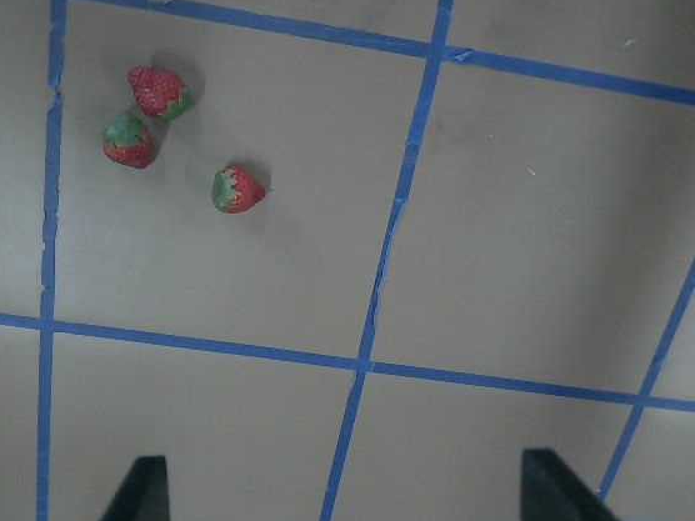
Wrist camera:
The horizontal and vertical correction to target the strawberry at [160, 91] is 3.9 in to the left and 5.4 in up.
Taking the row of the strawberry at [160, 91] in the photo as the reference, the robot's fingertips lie below it.
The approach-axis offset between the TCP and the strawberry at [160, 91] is 8.2 in.
